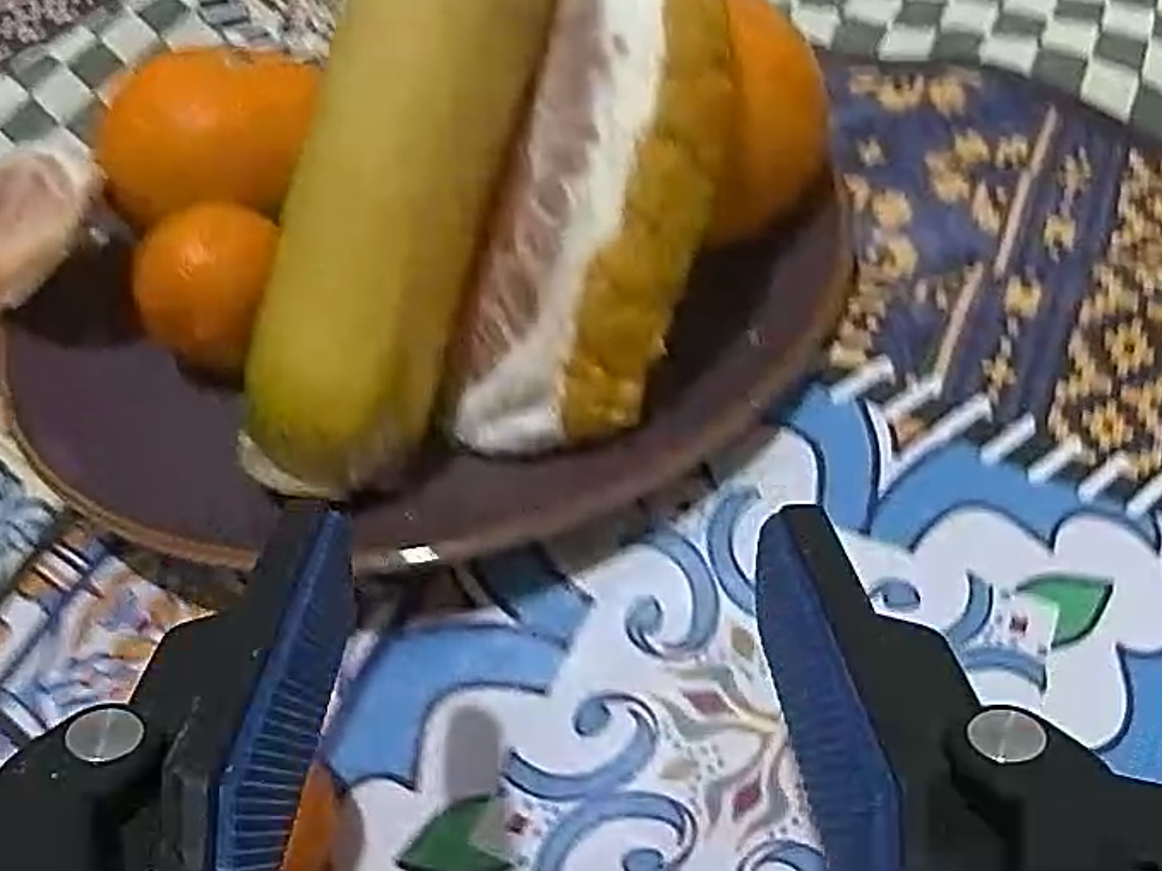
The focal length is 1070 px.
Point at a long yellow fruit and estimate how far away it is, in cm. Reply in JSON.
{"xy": [437, 42], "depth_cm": 17.3}
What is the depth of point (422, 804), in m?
0.154
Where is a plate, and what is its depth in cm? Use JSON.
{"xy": [124, 429], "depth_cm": 20.7}
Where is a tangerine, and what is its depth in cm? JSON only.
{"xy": [199, 266], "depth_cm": 20.6}
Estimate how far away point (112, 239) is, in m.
0.256
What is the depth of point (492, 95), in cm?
17.8
